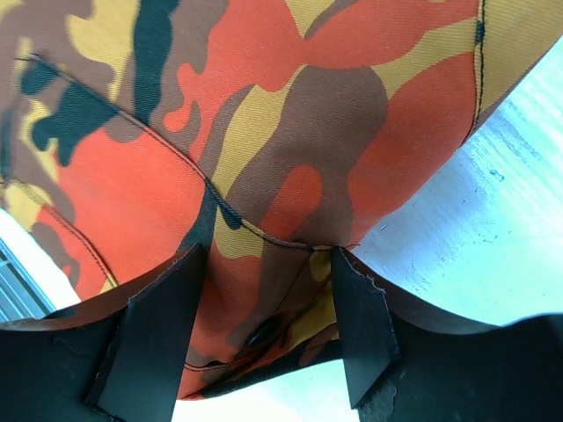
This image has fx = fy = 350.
- range to point (x=358, y=291): 4.1 inches.
- point (x=505, y=212) distance to camera: 5.8 inches.
- the white table seen at (x=493, y=238) range from camera: 6.0 inches.
- point (x=499, y=280) camera depth: 6.2 inches.
- point (x=54, y=253) observed depth: 8.6 inches.
- farther object (point (x=511, y=295) | point (x=346, y=15)): Point (x=511, y=295).
- d(point (x=511, y=295), the white table seen at (x=493, y=238)): 1.1 inches.
- point (x=161, y=46) camera range: 5.9 inches.
